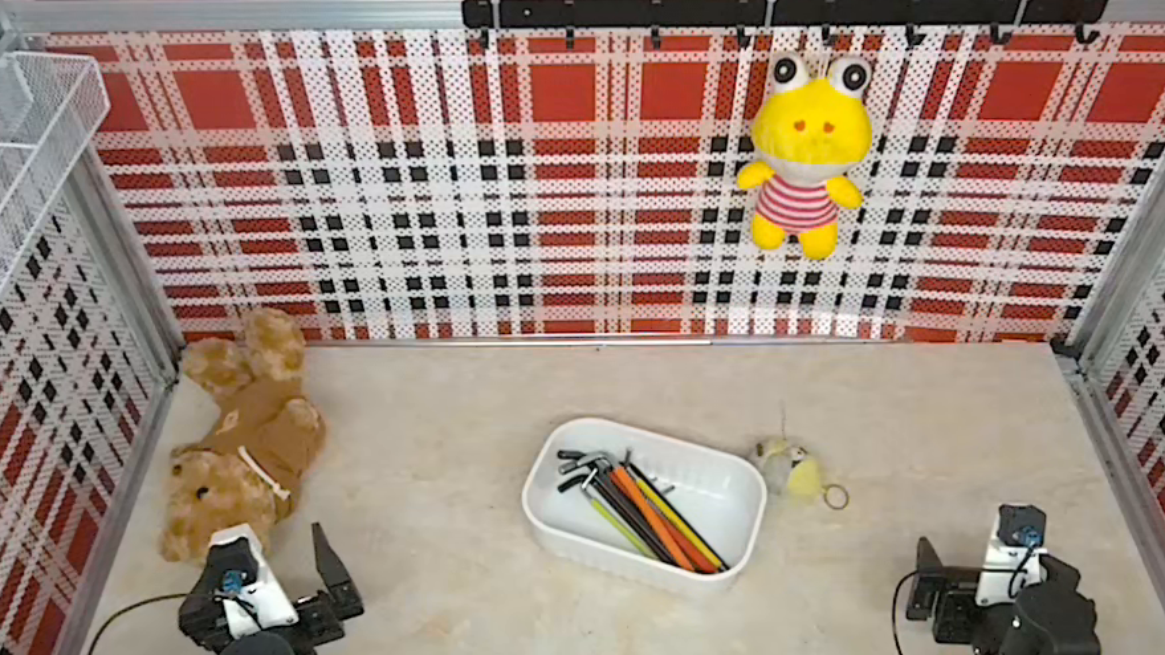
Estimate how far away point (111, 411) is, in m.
1.158
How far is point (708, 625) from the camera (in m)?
0.994
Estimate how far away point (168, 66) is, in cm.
97.9
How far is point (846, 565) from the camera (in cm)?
104.3
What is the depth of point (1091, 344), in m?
1.236
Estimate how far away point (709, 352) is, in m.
1.267
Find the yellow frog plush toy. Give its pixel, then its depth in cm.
(810, 126), 93.0 cm
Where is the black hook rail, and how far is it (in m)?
(741, 12), 0.900 m
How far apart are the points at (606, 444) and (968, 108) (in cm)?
53.0
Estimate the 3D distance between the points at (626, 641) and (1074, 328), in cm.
73.7
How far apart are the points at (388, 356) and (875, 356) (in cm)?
63.9
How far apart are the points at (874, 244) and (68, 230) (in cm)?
93.0
